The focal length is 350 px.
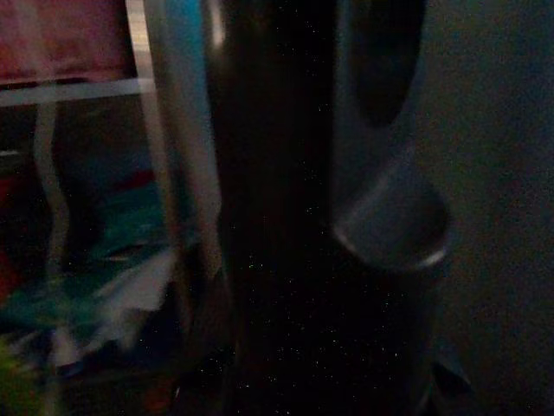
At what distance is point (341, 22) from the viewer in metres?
0.064

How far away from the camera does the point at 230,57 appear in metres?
0.064

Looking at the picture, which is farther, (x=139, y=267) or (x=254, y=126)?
(x=139, y=267)

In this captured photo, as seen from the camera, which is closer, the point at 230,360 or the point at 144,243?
the point at 230,360

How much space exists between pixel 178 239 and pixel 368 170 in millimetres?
630

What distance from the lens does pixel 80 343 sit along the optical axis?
66.6 centimetres

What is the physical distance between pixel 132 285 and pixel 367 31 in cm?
64.6

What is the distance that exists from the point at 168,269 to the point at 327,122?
2.127 ft

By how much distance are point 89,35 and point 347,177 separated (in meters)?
0.567

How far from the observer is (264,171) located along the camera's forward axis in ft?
0.217

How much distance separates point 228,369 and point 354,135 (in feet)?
0.161

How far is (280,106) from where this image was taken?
6.4 cm

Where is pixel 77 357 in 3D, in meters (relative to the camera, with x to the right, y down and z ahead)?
(-0.391, 0.288, 0.676)

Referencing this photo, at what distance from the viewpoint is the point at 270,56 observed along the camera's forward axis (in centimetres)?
6.3

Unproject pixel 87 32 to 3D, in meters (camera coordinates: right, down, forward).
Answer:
(-0.271, -0.249, 0.493)

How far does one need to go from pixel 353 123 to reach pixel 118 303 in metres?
0.628

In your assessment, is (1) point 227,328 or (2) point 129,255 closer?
(1) point 227,328

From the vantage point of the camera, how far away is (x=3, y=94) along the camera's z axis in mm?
492

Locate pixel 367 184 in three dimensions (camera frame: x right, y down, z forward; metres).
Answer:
(0.017, -0.005, 0.067)

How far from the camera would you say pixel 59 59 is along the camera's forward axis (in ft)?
1.643

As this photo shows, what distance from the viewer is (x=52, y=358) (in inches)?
27.74
